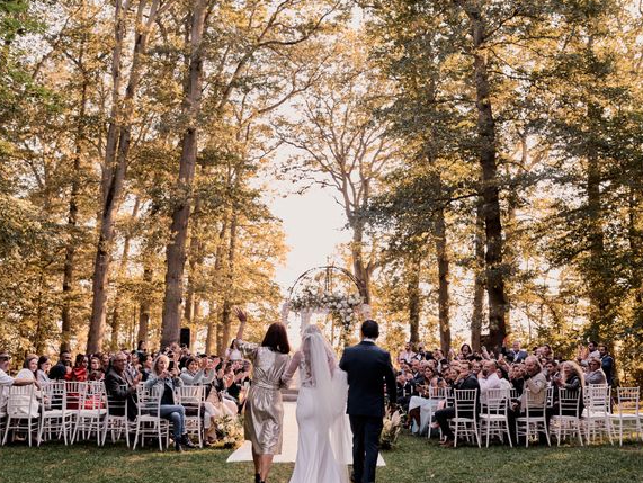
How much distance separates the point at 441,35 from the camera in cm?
1706

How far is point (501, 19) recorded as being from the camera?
17066 millimetres

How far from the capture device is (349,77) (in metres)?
28.4

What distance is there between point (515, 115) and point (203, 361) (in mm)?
10170

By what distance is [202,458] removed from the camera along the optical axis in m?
9.97

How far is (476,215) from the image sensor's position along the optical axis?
778 inches

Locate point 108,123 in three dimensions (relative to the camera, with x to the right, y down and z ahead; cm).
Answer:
(-577, -320, 1903)

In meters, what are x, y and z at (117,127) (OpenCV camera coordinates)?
(-5.66, -3.16, 19.49)

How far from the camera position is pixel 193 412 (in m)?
11.9

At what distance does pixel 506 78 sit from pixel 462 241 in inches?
258

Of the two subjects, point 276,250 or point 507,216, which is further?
point 276,250

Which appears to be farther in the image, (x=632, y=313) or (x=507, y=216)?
(x=507, y=216)

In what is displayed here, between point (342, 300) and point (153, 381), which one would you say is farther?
point (342, 300)

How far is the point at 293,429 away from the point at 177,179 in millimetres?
10208

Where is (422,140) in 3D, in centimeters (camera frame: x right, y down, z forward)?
(266, -266, 1833)

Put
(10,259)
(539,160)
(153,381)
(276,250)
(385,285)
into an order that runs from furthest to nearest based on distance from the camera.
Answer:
(276,250) > (385,285) > (539,160) > (10,259) > (153,381)

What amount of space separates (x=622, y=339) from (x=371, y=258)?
630 inches

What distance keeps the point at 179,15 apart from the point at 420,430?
16.5m

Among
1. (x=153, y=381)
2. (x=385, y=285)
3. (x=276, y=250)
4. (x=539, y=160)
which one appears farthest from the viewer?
(x=276, y=250)

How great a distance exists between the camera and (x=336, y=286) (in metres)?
32.1

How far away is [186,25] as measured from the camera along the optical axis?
22.5 meters

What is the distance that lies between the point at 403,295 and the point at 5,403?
17.1m

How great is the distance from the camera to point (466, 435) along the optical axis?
39.0 feet
